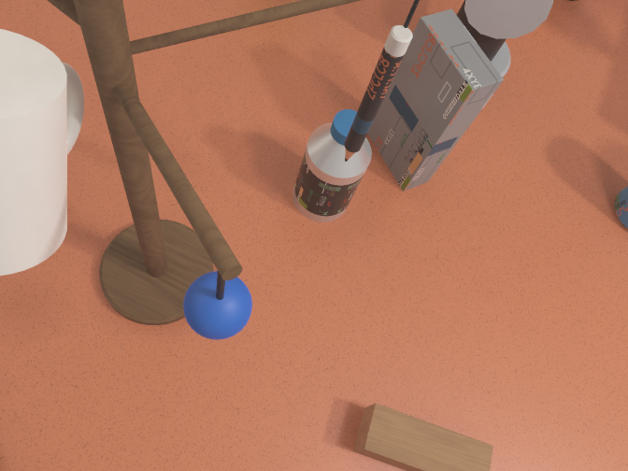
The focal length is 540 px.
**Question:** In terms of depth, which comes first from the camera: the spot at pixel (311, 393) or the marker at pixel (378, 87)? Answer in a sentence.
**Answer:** Of the two, the spot at pixel (311, 393) and the marker at pixel (378, 87), the one nearest the camera is the marker at pixel (378, 87).

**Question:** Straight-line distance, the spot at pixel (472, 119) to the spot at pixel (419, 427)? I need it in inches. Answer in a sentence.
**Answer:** The 3D distance between the spot at pixel (472, 119) and the spot at pixel (419, 427) comes to 11.2 inches.

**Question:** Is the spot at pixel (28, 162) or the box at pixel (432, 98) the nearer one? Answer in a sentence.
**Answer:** Checking the spot at pixel (28, 162) against the box at pixel (432, 98), the one with less depth is the spot at pixel (28, 162).

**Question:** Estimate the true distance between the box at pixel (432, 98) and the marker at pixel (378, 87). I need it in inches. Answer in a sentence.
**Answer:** The segment joining the box at pixel (432, 98) and the marker at pixel (378, 87) has a length of 8.5 inches.

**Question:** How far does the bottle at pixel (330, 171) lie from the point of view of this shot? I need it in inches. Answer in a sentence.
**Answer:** From the viewpoint of this photo, the bottle at pixel (330, 171) is 19.3 inches away.

